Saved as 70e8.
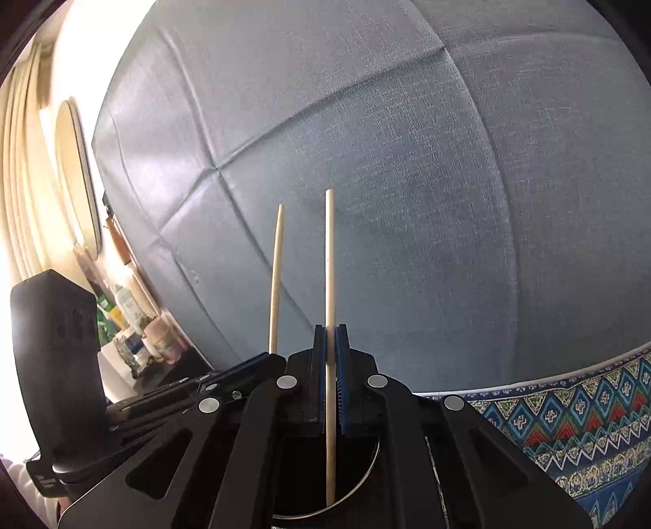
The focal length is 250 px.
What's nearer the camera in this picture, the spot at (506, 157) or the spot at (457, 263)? the spot at (506, 157)
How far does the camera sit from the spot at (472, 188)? 131 millimeters.
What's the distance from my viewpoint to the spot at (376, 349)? It's roughly 244 millimeters from the lens.
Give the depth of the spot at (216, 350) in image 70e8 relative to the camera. 445 millimeters.
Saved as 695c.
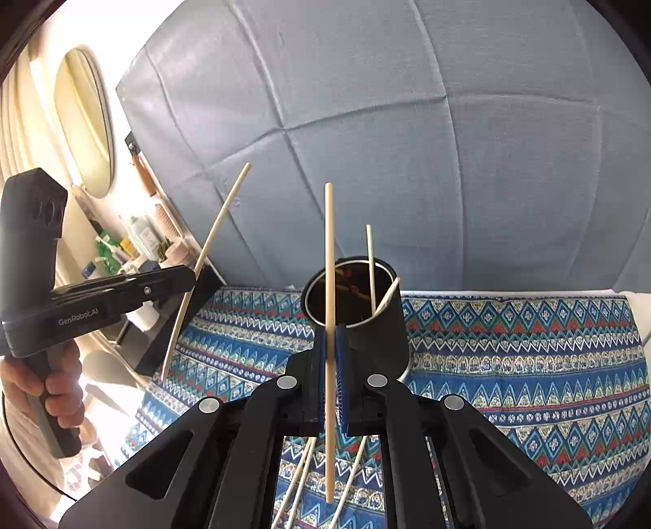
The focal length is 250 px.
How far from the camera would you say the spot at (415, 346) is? Looks like 357 millimeters.
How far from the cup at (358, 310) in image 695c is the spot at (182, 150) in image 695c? It comes to 425 millimeters.
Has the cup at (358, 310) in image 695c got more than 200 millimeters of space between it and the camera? yes
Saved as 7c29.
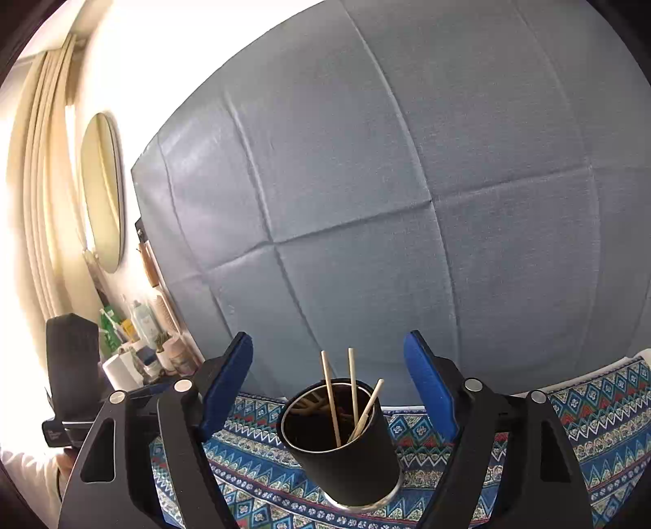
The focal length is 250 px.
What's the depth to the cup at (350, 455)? 177 millimeters, roughly.
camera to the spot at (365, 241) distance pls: Roughly 282 millimeters from the viewpoint.
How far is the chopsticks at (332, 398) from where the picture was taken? Roughly 258 millimeters from the viewpoint.
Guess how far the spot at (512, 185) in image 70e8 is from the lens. Around 117 millimeters.
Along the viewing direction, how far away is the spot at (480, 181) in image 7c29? 206 millimeters, roughly.
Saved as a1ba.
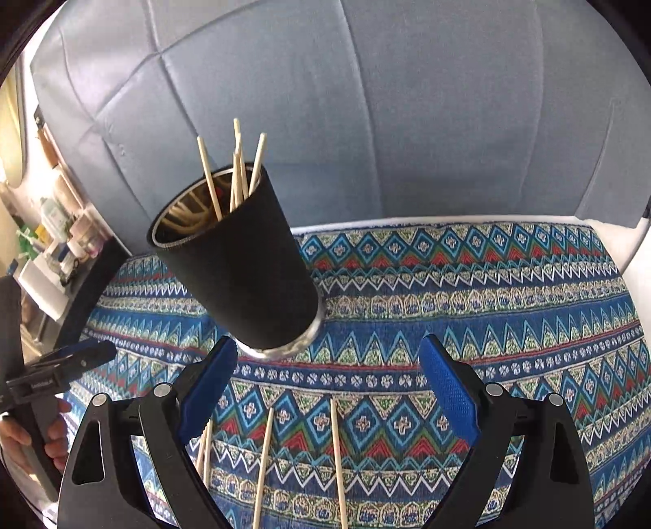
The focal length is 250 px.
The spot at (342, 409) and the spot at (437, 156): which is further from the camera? It would be the spot at (437, 156).
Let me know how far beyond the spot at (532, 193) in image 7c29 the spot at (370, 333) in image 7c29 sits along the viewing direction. 142 millimeters.
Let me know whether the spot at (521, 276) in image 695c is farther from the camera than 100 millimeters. yes
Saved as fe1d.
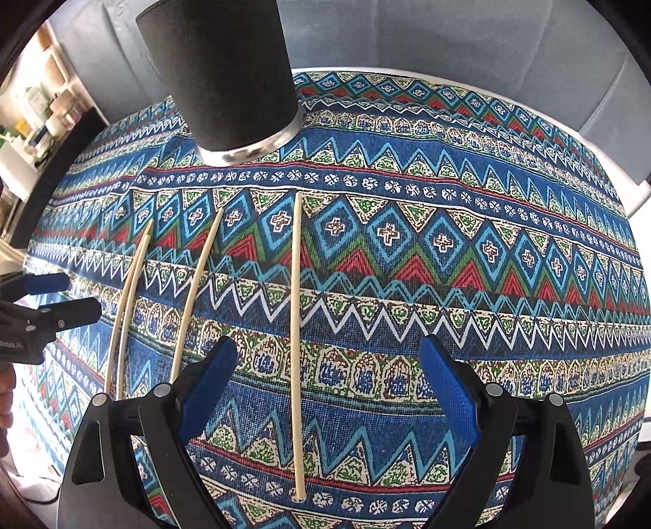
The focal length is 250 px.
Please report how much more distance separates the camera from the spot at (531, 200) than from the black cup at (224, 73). Roughly 35 millimeters.
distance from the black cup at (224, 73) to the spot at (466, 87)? Estimated: 296 millimeters.
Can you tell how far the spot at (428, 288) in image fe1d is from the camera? I'd say 141 millimeters.
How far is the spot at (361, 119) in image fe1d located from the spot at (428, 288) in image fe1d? 171 millimeters
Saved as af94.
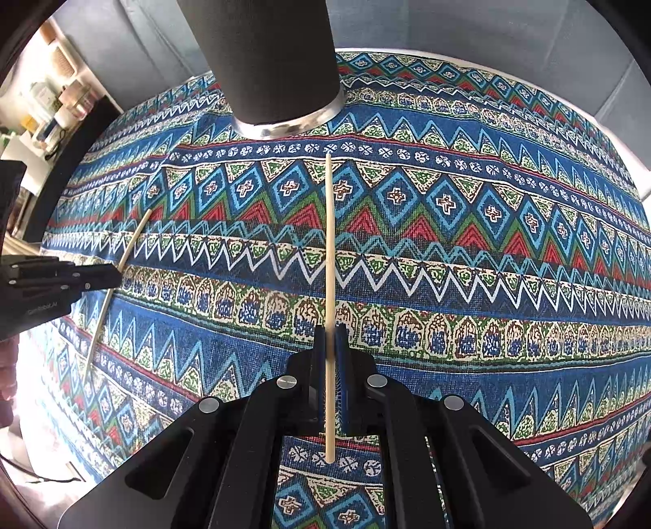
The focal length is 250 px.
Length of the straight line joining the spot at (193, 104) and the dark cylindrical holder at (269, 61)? About 201 millimeters, straight-line.
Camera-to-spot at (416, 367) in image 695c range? The spot at (416, 367) in image 695c sits about 329 millimeters away.
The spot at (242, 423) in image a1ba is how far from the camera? Estimated at 207 millimeters.
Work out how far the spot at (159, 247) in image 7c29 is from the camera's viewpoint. I'd say 482 millimeters.
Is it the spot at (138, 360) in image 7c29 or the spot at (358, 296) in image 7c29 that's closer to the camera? The spot at (358, 296) in image 7c29, I think.
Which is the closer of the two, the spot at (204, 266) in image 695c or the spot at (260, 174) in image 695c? The spot at (260, 174) in image 695c is closest.
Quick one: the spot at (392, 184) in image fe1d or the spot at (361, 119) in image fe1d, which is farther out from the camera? That's the spot at (361, 119) in image fe1d.
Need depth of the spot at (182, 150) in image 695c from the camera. Close to 378 millimeters.
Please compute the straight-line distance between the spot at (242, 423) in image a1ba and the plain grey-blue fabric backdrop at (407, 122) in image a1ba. Straight line: 354 millimeters.
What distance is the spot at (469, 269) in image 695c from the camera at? 344 millimeters from the camera.
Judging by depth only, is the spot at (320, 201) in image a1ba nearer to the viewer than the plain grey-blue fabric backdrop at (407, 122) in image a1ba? no
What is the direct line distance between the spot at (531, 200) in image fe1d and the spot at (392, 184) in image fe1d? It's about 134 millimeters.
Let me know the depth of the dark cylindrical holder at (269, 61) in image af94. Somewhere near 129 millimeters.
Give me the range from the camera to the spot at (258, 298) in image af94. 148 millimeters from the camera.
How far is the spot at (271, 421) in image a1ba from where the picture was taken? Maybe 203 millimeters.
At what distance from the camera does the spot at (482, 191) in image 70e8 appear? It's roughly 129 millimeters from the lens.
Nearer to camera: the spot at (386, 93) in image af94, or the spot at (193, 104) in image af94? It's the spot at (386, 93) in image af94.
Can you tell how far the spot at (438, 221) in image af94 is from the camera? Approximately 147 millimeters.
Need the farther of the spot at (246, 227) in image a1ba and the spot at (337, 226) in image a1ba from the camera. I'd go with the spot at (337, 226) in image a1ba.
